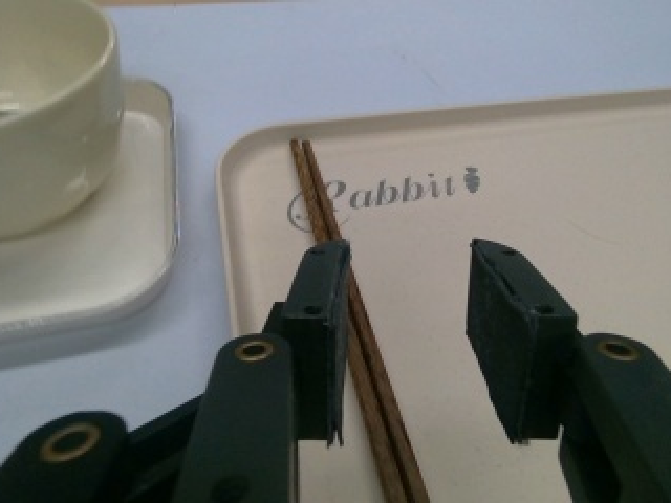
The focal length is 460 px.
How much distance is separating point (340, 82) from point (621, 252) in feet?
0.625

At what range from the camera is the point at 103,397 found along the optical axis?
15.9 centimetres

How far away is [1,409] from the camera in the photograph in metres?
0.156

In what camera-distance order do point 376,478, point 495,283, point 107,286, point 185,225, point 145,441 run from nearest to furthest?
point 145,441 → point 495,283 → point 376,478 → point 107,286 → point 185,225

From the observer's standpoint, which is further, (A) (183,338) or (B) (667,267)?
(B) (667,267)

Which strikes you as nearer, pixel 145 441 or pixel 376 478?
pixel 145 441

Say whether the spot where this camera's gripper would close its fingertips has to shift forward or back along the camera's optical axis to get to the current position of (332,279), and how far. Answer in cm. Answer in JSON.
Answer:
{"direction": "back", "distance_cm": 2.5}

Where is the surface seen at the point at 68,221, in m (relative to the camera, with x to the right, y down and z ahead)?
(-0.116, -0.013, 0.205)

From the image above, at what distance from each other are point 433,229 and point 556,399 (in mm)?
140

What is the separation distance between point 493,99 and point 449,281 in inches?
6.06

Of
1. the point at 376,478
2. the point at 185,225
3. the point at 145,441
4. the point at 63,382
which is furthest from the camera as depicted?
the point at 185,225

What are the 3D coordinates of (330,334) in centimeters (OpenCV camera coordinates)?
(-0.1, 1.4, 7.6)

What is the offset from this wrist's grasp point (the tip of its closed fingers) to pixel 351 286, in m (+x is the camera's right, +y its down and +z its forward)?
(-0.010, 0.007, 0.072)

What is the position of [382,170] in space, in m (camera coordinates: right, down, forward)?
(0.025, -0.042, 0.234)

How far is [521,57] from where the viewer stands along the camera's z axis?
32.1cm

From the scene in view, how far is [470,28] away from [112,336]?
327mm

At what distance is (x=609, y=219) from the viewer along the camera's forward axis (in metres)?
0.218

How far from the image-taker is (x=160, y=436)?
6.5cm

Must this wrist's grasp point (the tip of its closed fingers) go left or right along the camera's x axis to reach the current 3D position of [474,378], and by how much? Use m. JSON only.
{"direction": "right", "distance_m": 0.035}

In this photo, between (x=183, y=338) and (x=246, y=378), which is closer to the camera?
(x=246, y=378)

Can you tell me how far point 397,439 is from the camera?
0.145 meters

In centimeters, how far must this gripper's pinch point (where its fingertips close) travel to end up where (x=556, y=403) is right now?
4.7

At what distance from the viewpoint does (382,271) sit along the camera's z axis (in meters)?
0.194

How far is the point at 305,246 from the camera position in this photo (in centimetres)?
20.1

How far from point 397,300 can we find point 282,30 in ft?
0.789

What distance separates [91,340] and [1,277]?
4.9cm

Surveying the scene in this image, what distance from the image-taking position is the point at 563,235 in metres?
0.210
